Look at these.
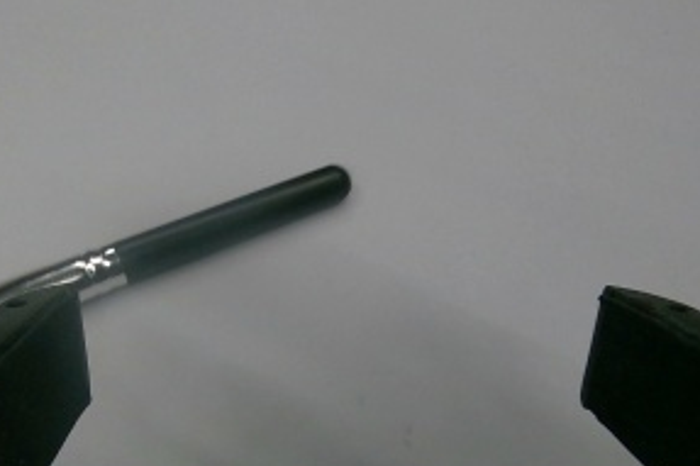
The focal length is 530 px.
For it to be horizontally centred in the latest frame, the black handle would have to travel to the right.
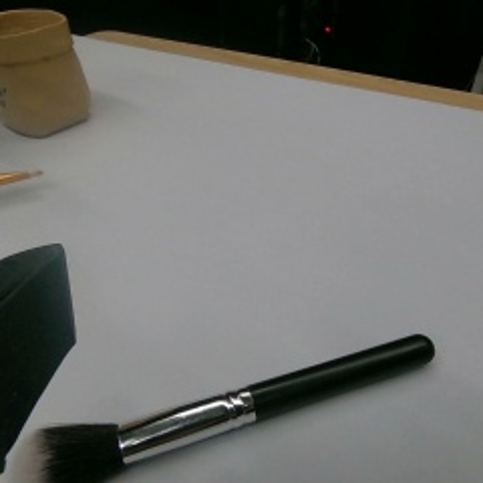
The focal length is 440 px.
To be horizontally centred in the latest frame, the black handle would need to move left.
